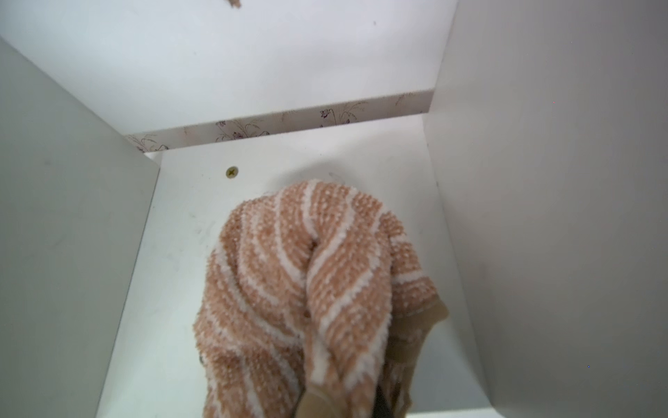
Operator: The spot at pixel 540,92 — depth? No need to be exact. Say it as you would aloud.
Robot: fifty-seven millimetres
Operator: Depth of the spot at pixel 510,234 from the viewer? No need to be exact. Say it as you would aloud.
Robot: seventy-two millimetres
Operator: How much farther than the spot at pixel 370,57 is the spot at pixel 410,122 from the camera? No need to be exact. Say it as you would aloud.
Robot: thirty-five millimetres
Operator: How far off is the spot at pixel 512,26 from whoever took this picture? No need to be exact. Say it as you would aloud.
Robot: sixty-three millimetres
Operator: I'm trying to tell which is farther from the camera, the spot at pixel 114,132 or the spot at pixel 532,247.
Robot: the spot at pixel 114,132
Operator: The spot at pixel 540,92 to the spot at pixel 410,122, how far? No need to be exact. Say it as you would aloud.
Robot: eighty-six millimetres
